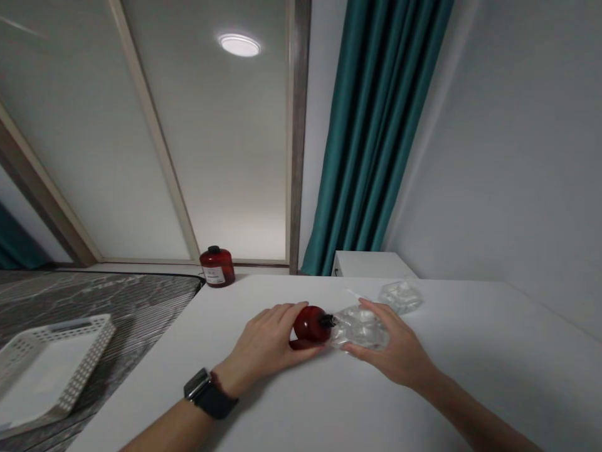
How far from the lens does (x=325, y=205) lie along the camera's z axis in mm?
1170

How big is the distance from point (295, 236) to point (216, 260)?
0.955 metres

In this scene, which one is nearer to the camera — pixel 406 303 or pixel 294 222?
pixel 406 303

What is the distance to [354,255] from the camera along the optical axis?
117.8 cm

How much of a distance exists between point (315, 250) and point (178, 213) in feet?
3.697

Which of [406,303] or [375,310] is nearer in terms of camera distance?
[375,310]

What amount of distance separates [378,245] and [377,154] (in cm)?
74.8

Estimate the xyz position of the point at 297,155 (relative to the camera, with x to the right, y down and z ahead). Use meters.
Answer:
(-0.018, -0.531, 1.140)

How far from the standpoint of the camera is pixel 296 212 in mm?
1335

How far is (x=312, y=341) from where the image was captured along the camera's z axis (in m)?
0.293

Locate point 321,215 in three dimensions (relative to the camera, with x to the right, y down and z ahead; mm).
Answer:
(127, -90, 1219)

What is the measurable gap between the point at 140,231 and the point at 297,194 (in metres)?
1.392

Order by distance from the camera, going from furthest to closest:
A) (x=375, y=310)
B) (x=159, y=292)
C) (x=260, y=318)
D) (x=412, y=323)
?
1. (x=159, y=292)
2. (x=412, y=323)
3. (x=260, y=318)
4. (x=375, y=310)

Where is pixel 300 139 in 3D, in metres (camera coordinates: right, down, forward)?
(-0.003, -0.622, 1.088)

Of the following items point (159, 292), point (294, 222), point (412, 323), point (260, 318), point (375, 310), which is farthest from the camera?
point (294, 222)

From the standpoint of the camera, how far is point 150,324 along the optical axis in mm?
647

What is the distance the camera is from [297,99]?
0.984 meters

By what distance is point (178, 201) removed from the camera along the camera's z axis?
151.0 cm

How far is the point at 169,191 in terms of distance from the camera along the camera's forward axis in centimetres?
143.7

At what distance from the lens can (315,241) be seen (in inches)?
53.10

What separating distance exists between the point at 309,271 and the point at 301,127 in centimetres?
125.3

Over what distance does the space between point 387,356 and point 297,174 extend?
3.808ft
